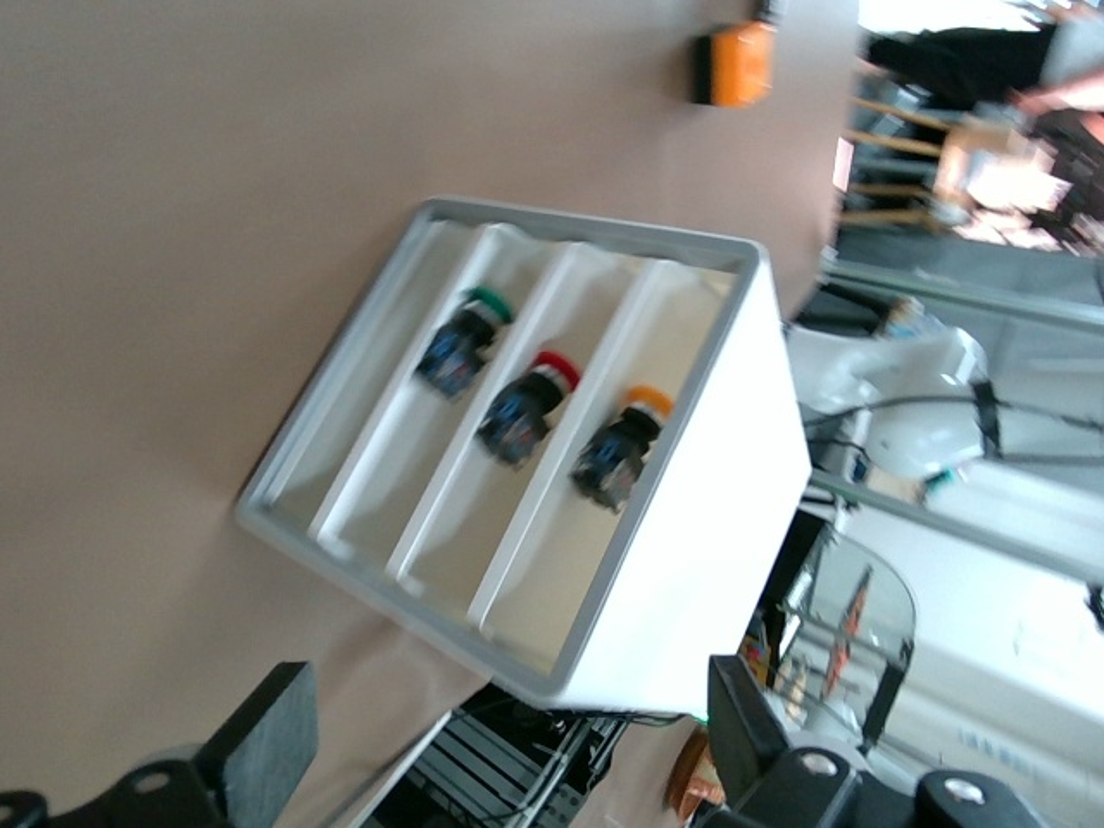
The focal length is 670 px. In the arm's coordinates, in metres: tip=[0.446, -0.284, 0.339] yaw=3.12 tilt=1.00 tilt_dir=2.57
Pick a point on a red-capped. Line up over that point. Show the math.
Red-capped: pixel (526, 399)
Going straight down, the gripper lands at: (4, 342)
Gap right in the image ≈ 0.209 m
Gap up in the image ≈ -0.072 m
Image right, in the arm's axes = (cos(yaw), sin(yaw)) = (cos(3.12), sin(3.12)) = (-1.000, 0.022)
Image up, in the arm's axes = (-sin(yaw), cos(yaw)) = (-0.022, -1.000)
Move = gap right · image right + gap up · image up = 0.209 · (-1.000, 0.022) + (-0.072) · (-0.022, -1.000) = (-0.207, 0.077) m
Target = tip + move = (0.446, -0.284) + (-0.207, 0.077) = (0.239, -0.207) m
Distance to move = √((-0.207)² + 0.077²) = 0.221 m
Lined up before moving (within 0.02 m)? 0.221 ≥ 0.02, so no
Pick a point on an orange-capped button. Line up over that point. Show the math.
Orange-capped button: pixel (625, 439)
Going straight down, the gripper lands at: (4, 342)
Gap right in the image ≈ 0.225 m
Gap up in the image ≈ -0.086 m
Image right, in the arm's axes = (cos(yaw), sin(yaw)) = (cos(3.12), sin(3.12)) = (-1.000, 0.022)
Image up, in the arm's axes = (-sin(yaw), cos(yaw)) = (-0.022, -1.000)
Move = gap right · image right + gap up · image up = 0.225 · (-1.000, 0.022) + (-0.086) · (-0.022, -1.000) = (-0.223, 0.091) m
Target = tip + move = (0.446, -0.284) + (-0.223, 0.091) = (0.223, -0.193) m
Distance to move = √((-0.223)² + 0.091²) = 0.241 m
Lined up before moving (within 0.02 m)? 0.241 ≥ 0.02, so no
